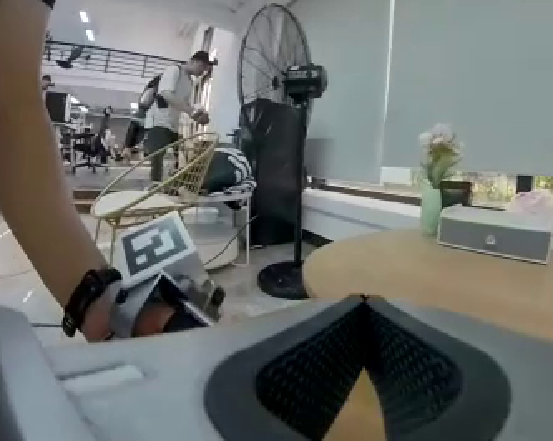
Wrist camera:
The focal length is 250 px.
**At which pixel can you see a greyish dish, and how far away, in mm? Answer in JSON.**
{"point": null, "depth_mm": null}

**Locate a vase and estimate the distance from the camera (mm). Answer in JSON.**
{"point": [432, 194], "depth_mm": 555}

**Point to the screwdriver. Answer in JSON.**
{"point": null}

